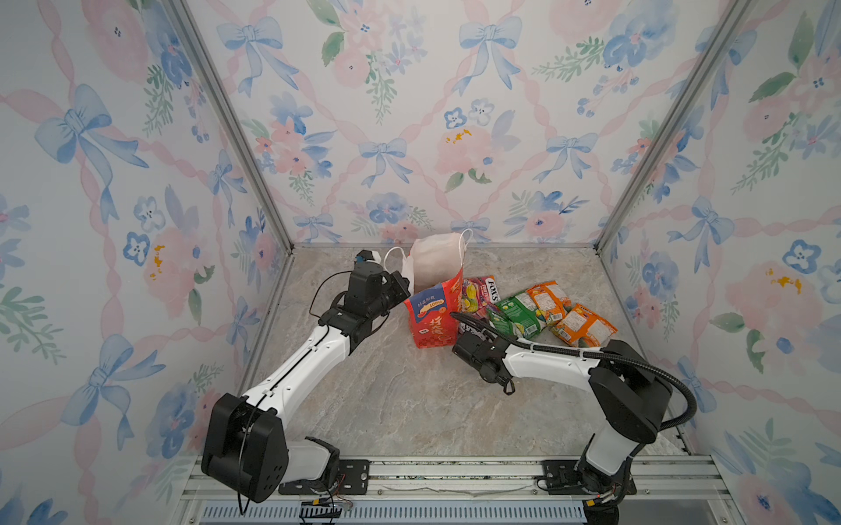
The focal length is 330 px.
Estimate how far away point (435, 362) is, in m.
0.936
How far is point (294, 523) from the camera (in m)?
0.707
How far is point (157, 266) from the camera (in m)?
0.646
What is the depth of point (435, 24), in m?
0.757
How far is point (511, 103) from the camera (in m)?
0.885
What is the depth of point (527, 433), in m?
0.821
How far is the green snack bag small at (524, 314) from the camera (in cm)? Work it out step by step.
Endpoints: (509, 295), (538, 332)
Real size ≈ 14.2 cm
Apparent size = √((538 − 509)² + (332 − 295)²) = 47 px
Depth = focal length × real size / apparent size = 330 × 14.2 / 47 = 99.7 cm
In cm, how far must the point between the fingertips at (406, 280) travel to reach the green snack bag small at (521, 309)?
40.7
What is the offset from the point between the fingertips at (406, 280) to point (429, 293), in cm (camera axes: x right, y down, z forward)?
5.8, 3.1, -4.4
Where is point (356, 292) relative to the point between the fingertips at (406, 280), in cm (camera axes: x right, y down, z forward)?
-8.2, 2.2, -21.3
